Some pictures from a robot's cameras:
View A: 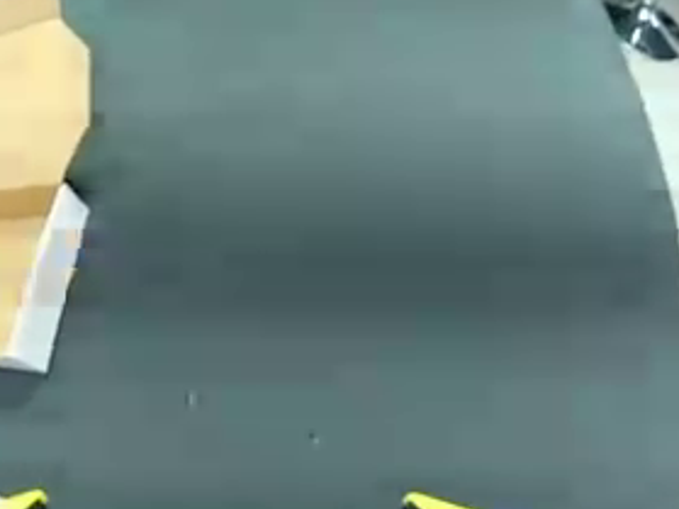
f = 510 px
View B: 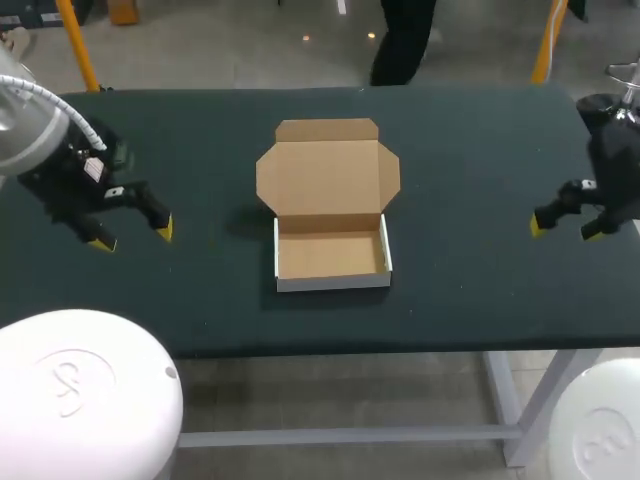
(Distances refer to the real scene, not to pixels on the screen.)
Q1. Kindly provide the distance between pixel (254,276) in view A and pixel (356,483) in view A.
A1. 15.3cm

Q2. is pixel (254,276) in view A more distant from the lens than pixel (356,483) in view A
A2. Yes

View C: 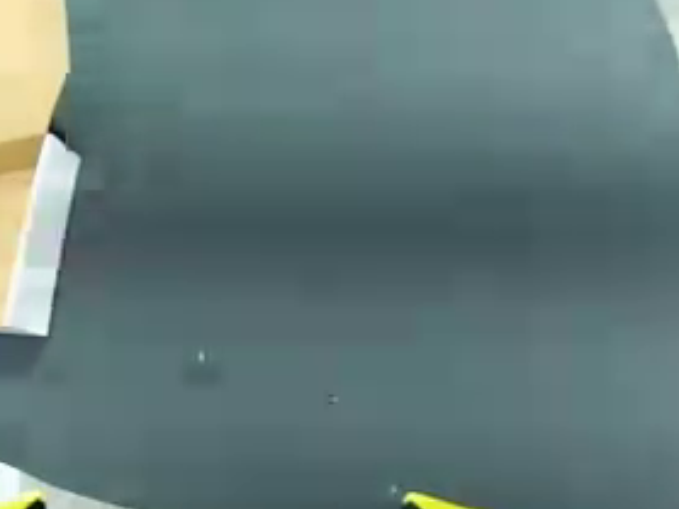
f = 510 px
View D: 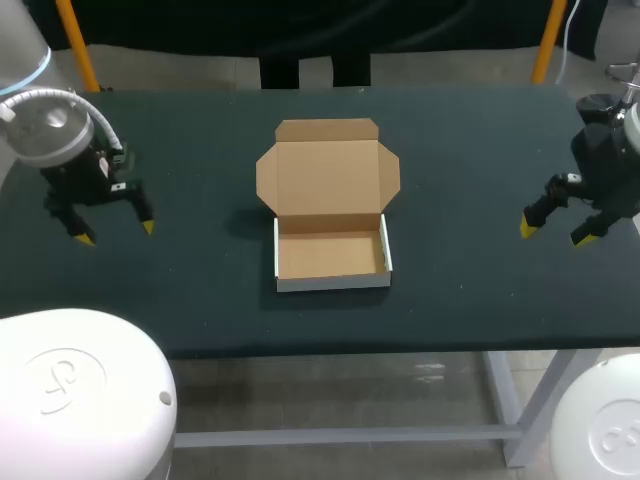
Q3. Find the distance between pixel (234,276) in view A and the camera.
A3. 34.8cm

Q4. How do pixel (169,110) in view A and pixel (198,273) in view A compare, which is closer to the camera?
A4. Pixel (198,273) in view A

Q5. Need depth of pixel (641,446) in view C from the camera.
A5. 25.9cm

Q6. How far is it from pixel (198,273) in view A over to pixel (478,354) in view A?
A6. 19.9cm

